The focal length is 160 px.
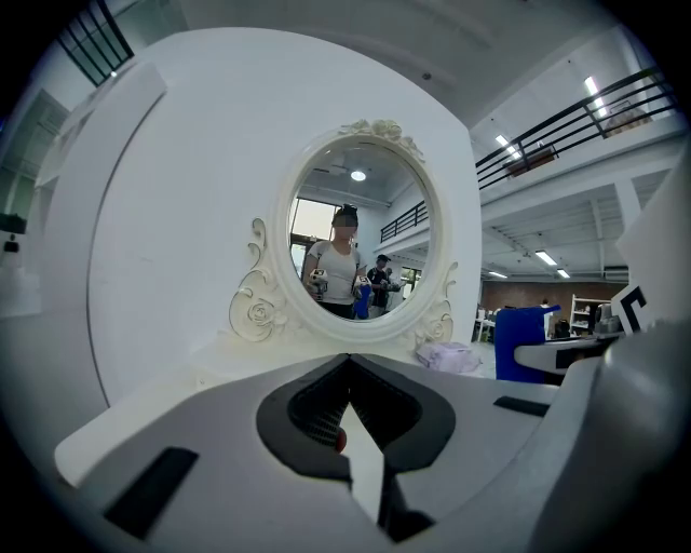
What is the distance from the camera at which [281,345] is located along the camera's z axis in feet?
1.224

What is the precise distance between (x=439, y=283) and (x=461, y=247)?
0.193 meters

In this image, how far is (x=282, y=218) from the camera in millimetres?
371

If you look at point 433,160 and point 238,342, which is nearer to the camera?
point 238,342

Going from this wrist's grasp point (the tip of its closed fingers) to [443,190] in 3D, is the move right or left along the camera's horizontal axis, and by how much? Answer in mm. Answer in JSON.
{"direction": "right", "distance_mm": 341}

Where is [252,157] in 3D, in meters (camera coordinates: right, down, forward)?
(-0.268, -0.333, 0.364)

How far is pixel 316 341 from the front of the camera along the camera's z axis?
39.4cm

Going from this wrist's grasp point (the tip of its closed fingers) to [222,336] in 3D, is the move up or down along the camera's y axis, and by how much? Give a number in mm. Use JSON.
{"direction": "down", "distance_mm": 103}

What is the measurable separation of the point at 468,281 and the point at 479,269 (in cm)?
10.6

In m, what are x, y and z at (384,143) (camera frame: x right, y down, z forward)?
(0.125, -0.436, 0.447)

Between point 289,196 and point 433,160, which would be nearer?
point 289,196

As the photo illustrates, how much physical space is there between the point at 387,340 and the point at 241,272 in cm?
42.0

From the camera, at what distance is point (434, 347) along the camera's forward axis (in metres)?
0.397

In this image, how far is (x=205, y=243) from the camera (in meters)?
0.339

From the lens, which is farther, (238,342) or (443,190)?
(443,190)

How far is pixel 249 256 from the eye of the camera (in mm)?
361

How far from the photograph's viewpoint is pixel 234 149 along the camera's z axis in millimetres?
354

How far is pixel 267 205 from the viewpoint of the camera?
0.367m

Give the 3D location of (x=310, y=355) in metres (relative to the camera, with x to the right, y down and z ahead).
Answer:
(-0.094, 0.209, 0.388)

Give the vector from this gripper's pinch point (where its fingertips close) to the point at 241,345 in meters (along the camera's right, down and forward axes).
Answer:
(-0.272, 0.123, 0.238)

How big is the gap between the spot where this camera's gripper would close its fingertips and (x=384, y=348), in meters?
0.370

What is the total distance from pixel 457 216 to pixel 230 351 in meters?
0.836

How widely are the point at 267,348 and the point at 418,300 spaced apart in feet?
1.420

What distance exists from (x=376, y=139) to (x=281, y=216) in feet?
1.310

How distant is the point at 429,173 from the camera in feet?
1.512
